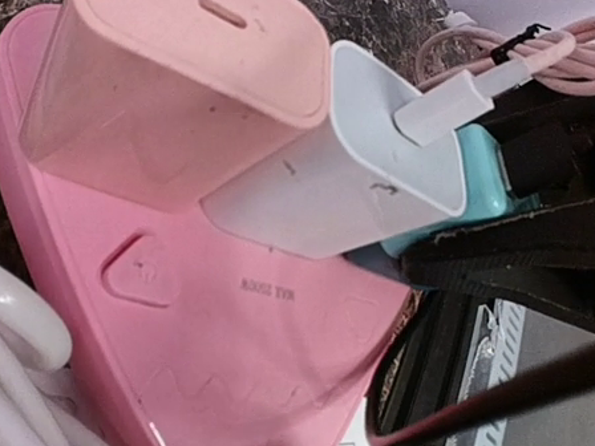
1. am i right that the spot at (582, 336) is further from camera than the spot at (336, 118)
yep
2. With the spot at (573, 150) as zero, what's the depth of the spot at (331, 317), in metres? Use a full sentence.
Taking the spot at (573, 150) as the reference, the spot at (331, 317) is farther away by 0.025m.
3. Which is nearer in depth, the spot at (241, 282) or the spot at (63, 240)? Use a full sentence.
Of the spot at (241, 282) and the spot at (63, 240), nearest the camera position is the spot at (63, 240).
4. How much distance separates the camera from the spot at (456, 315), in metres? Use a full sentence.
From the viewpoint of this photo, the spot at (456, 315) is 0.272m away.
